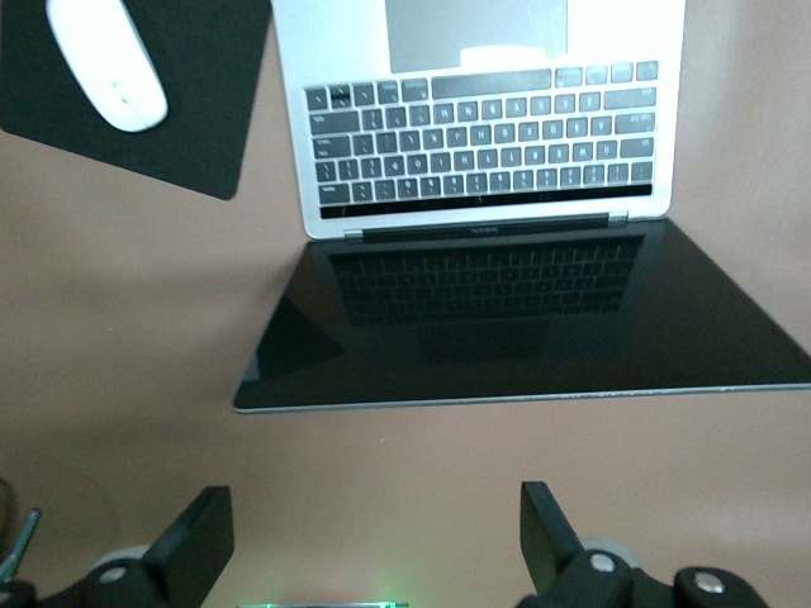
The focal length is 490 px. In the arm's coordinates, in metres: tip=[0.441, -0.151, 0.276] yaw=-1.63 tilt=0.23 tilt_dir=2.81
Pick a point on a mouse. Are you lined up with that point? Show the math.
Mouse: pixel (96, 34)
Going straight down, the gripper lands at: (402, 362)
Offset right in the image ≈ -0.237 m
Offset up in the image ≈ 0.198 m
Image right, in the arm's axes = (cos(yaw), sin(yaw)) = (cos(-1.63), sin(-1.63)) = (-0.059, -0.998)
Image up, in the arm's axes = (-sin(yaw), cos(yaw)) = (0.998, -0.059)
Move = offset right · image right + offset up · image up = -0.237 · (-0.059, -0.998) + 0.198 · (0.998, -0.059) = (0.212, 0.225) m
New position = tip + move = (0.441, -0.151) + (0.212, 0.225) = (0.653, 0.074) m
Distance to move = √(0.212² + 0.225²) = 0.309 m
Lined up (within 0.02 m)? 0.309 ≥ 0.02, so no
